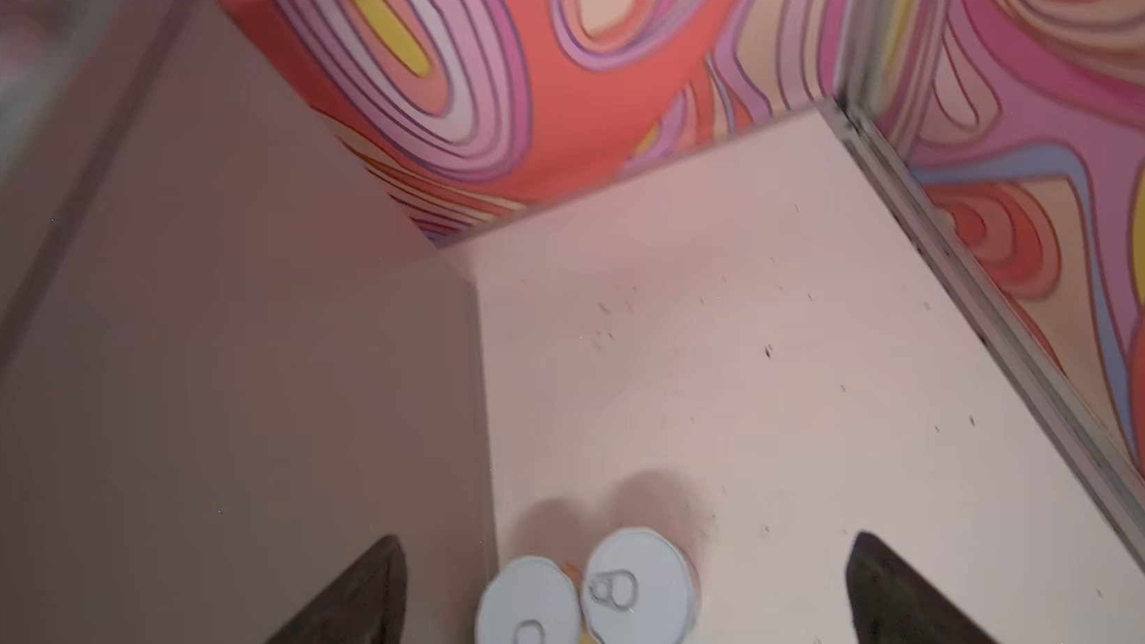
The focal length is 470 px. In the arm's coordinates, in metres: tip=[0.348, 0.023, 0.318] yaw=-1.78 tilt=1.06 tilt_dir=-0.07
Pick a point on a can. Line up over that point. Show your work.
Can: pixel (639, 589)
Going straight down, the gripper lands at: (715, 599)
Gap right in the picture ≈ -0.046 m
Gap up in the picture ≈ 0.005 m
Picture right, in the arm's axes = (cos(yaw), sin(yaw)) = (cos(-1.78), sin(-1.78)) = (-0.208, -0.978)
Picture up, in the arm's axes = (-sin(yaw), cos(yaw)) = (0.978, -0.208)
Move = gap right · picture right + gap up · picture up = -0.046 · (-0.208, -0.978) + 0.005 · (0.978, -0.208) = (0.014, 0.044) m
Goal = tip + move = (0.348, 0.023) + (0.014, 0.044) = (0.362, 0.067) m
Length of the move = √(0.014² + 0.044²) = 0.046 m
Lined up before moving (within 0.02 m)? 0.046 ≥ 0.02, so no
